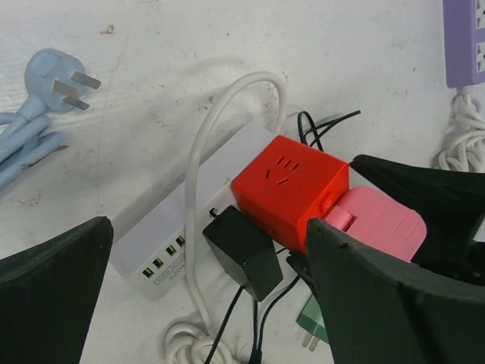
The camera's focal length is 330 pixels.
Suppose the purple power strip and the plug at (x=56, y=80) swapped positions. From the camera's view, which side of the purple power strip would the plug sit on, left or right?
right
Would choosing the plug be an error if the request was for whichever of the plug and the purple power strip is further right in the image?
yes
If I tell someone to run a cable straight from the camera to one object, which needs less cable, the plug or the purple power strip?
the plug
